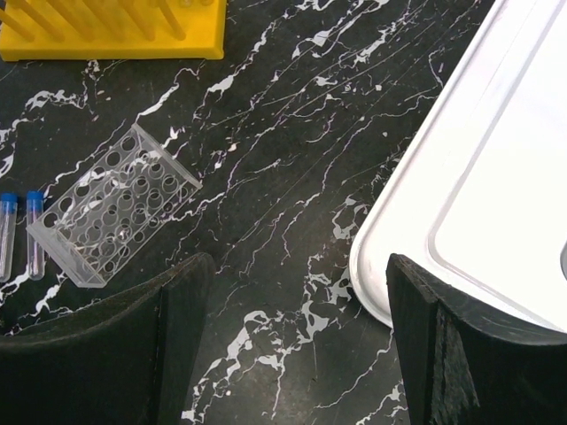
A gripper heading camera-right to come level with the blue-capped tube at (8, 201) halts here. Which error is this, stopped short or overshot?
1. stopped short 2. overshot
-> 2
Swinging the camera left or right: which one points it more at the yellow-orange test-tube rack at (52, 28)?
1. right 2. left
-> 2
